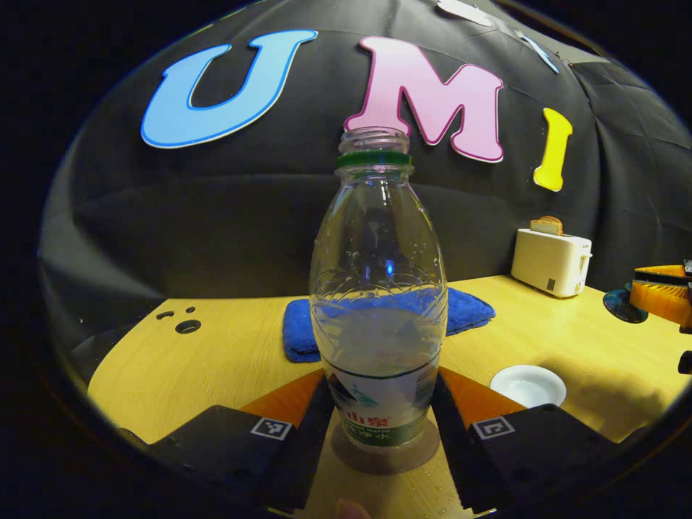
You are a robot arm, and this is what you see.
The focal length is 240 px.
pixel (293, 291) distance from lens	42.2cm
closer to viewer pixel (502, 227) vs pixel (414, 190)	pixel (414, 190)
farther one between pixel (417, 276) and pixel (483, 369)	pixel (483, 369)
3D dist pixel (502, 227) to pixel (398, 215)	50.4cm
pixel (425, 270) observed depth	8.0cm
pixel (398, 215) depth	7.8cm
